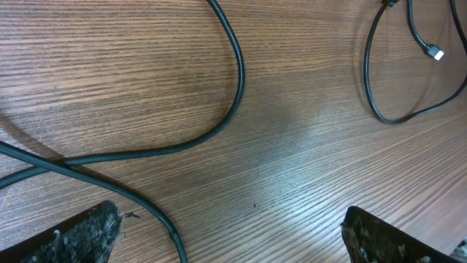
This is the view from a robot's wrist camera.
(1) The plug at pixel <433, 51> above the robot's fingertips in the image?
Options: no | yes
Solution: yes
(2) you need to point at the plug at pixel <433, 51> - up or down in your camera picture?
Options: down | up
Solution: up
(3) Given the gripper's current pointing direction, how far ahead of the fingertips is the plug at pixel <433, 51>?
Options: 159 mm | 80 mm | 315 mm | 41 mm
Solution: 315 mm
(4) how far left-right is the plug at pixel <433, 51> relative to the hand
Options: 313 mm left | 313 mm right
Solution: 313 mm right
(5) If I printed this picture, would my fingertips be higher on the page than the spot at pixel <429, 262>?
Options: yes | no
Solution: yes
